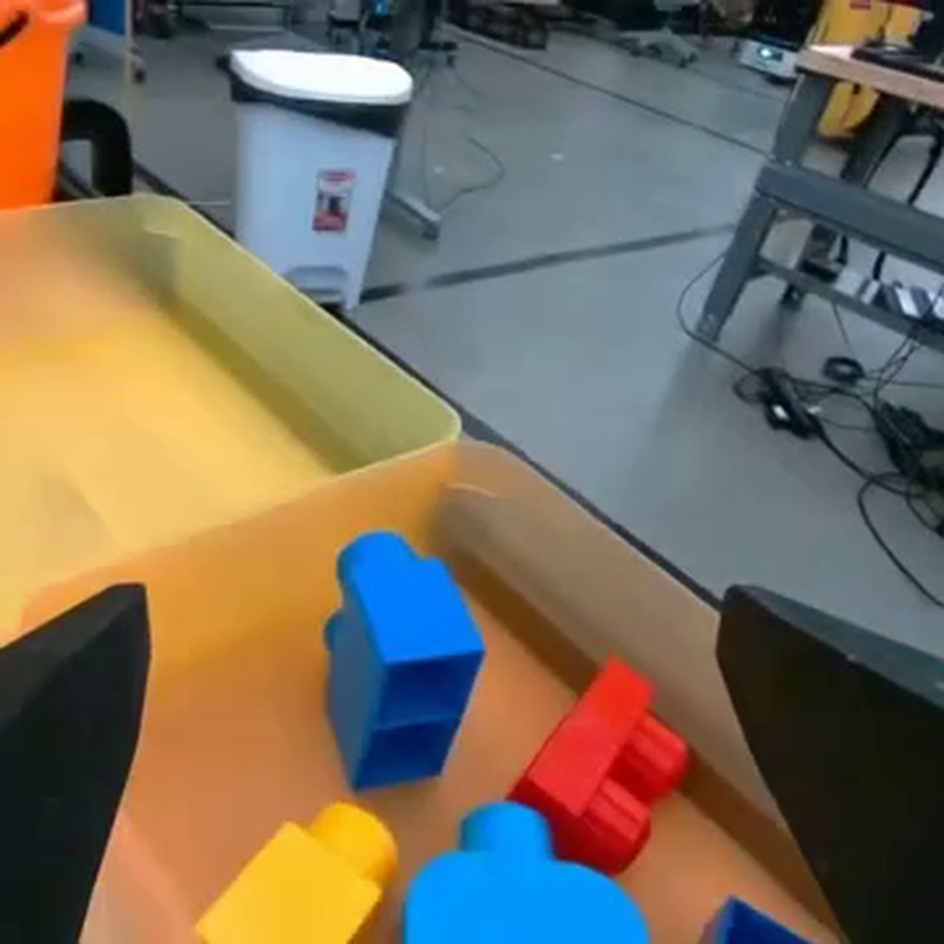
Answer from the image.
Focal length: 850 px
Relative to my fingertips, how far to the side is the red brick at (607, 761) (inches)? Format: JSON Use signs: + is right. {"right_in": 2.5}
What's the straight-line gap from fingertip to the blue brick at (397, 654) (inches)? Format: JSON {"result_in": 5.3}
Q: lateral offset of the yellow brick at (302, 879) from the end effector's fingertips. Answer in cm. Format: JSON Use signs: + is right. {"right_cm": -2.6}
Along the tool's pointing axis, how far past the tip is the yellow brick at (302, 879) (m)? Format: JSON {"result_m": 0.070}
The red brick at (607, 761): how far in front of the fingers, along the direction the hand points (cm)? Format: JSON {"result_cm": 11.7}
